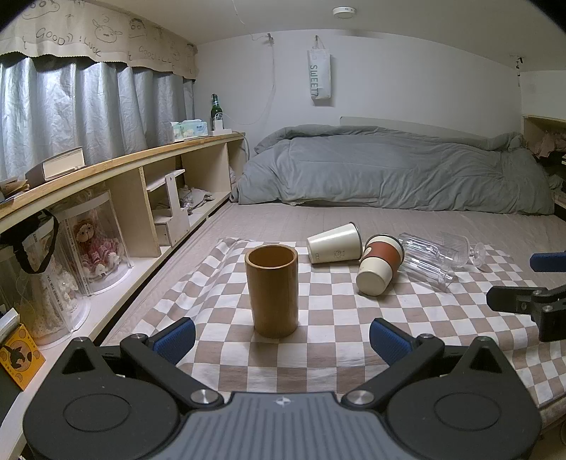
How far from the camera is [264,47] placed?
1169 mm

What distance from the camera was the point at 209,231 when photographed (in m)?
0.88

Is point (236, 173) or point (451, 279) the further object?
point (236, 173)

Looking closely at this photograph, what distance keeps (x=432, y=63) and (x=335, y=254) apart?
152.3cm

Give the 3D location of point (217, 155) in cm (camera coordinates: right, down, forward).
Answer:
(-32.4, -50.4, 118.4)

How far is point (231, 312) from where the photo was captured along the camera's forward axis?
0.43 m

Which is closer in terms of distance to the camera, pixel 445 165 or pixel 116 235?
pixel 116 235

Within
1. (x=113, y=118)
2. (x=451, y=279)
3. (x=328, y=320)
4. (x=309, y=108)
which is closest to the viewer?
(x=328, y=320)

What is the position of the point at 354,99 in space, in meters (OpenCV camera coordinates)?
(0.405, -0.917, 1.281)

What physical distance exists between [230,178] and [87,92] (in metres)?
0.81

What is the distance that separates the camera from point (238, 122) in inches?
55.42

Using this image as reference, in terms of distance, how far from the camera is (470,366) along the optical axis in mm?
66

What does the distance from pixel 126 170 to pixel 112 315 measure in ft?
1.05

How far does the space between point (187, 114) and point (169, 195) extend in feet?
3.10

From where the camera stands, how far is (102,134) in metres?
0.70

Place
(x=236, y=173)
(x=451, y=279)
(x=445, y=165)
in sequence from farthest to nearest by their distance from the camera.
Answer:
1. (x=236, y=173)
2. (x=445, y=165)
3. (x=451, y=279)

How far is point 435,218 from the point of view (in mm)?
1011

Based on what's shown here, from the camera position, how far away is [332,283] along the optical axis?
0.50 meters

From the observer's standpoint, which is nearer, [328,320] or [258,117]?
[328,320]

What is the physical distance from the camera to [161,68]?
0.93 metres

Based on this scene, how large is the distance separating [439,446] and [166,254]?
0.76m

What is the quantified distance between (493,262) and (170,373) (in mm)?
717

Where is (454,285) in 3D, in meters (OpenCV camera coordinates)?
(0.347, 0.053, 0.457)
